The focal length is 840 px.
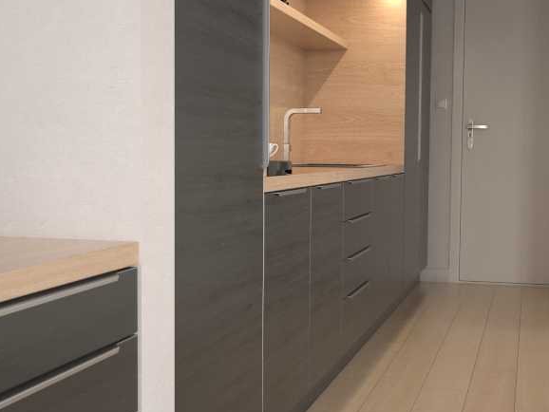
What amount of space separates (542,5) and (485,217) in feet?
4.96

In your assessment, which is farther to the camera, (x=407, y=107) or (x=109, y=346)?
(x=407, y=107)

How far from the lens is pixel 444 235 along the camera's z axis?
19.5ft

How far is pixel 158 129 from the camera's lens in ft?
5.40

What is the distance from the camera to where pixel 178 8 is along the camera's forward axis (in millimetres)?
1729

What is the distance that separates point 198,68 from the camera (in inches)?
72.3

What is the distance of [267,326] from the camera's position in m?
2.37

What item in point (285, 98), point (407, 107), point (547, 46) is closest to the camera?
point (285, 98)

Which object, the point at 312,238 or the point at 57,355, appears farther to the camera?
the point at 312,238

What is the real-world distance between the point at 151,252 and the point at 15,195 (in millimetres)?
286

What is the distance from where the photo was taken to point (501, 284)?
5855 millimetres

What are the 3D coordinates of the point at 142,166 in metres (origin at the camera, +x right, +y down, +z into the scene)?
(-0.24, -0.07, 1.59)

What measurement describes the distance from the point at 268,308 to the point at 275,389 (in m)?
0.27

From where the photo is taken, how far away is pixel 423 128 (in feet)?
18.3

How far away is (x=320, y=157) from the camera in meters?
4.93

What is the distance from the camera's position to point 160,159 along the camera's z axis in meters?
1.66

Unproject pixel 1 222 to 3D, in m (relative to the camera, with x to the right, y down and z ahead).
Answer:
(-0.53, 0.03, 1.68)

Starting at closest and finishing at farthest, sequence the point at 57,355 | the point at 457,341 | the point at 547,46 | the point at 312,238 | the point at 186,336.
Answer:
1. the point at 57,355
2. the point at 186,336
3. the point at 312,238
4. the point at 457,341
5. the point at 547,46

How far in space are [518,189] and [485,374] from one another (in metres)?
2.58

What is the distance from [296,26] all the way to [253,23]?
1.85 metres

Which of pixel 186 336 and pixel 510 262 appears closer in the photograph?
pixel 186 336

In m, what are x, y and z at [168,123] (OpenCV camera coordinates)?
(-0.21, -0.16, 1.69)

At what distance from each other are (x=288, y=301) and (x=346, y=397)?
771mm
